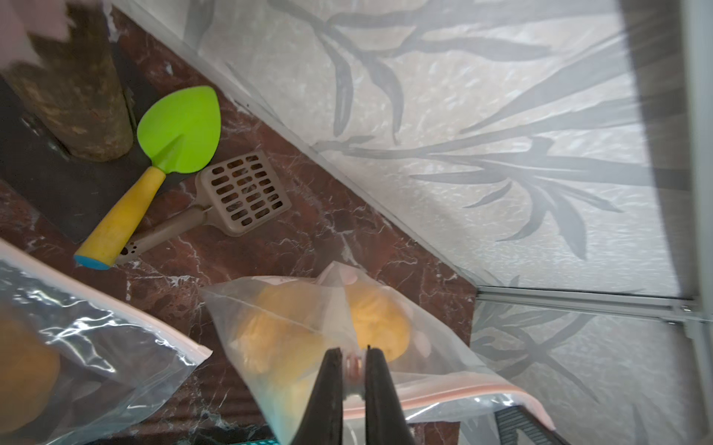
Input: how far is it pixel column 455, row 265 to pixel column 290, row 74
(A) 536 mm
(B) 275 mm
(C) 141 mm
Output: A
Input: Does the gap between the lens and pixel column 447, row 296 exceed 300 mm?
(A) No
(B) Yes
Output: B
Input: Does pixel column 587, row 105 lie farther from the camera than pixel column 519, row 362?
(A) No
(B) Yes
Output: A
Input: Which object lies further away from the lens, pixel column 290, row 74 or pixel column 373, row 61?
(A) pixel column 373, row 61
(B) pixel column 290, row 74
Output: B
